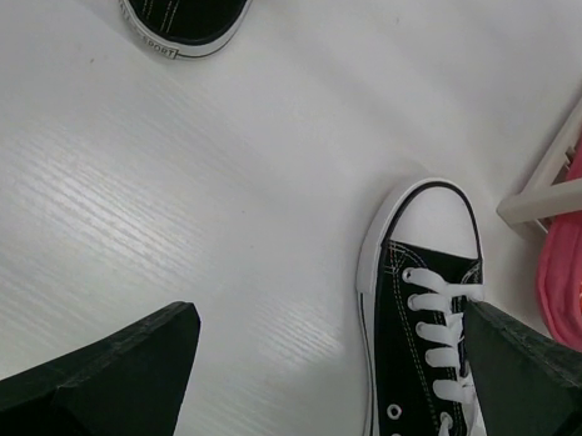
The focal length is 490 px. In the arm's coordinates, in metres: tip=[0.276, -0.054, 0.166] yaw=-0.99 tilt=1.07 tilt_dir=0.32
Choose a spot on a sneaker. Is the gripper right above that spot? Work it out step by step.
Sneaker: pixel (185, 1)
Where the gripper would land: (225, 317)
Offset right in the picture: about -0.037 m
Offset up in the picture: about 0.152 m
Picture right, in the arm's axes = (cos(yaw), sin(yaw)) = (cos(-0.99), sin(-0.99)) = (0.549, -0.836)
Picture up, in the arm's axes = (-sin(yaw), cos(yaw)) = (0.836, 0.549)
Move = offset right * picture right + offset up * picture up = -0.037 * (0.549, -0.836) + 0.152 * (0.836, 0.549) = (0.107, 0.114) m
Target = tip + move = (0.276, -0.054) + (0.107, 0.114) = (0.383, 0.060) m
Length of the move = sqrt(0.107^2 + 0.114^2) = 0.156 m
Lined up (within 0.02 m)? 0.156 >= 0.02, so no
